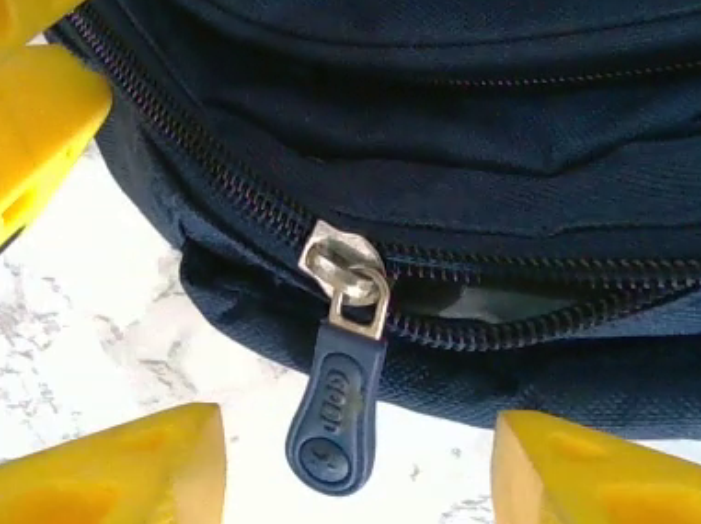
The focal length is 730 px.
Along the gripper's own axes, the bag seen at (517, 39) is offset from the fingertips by 2.7 centimeters to the right, 3.9 centimeters up and 5.5 centimeters forward.
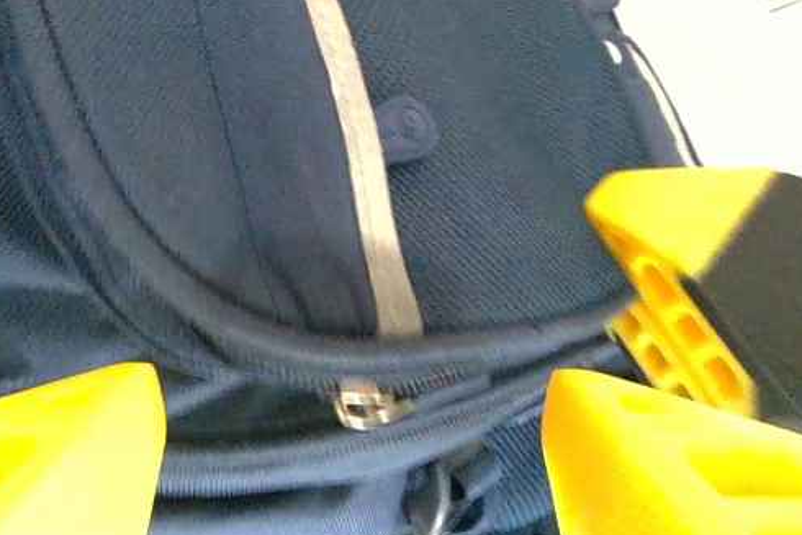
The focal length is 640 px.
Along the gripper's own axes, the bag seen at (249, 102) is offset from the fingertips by 2.2 centimeters to the left, 2.7 centimeters up and 5.3 centimeters forward.
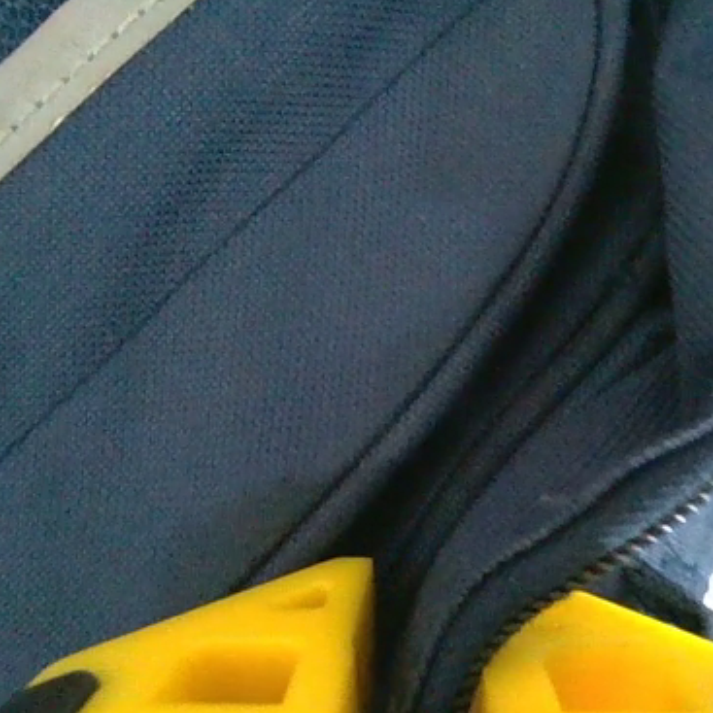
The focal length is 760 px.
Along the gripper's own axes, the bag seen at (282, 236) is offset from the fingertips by 1.9 centimeters to the left, 3.7 centimeters up and 2.9 centimeters forward.
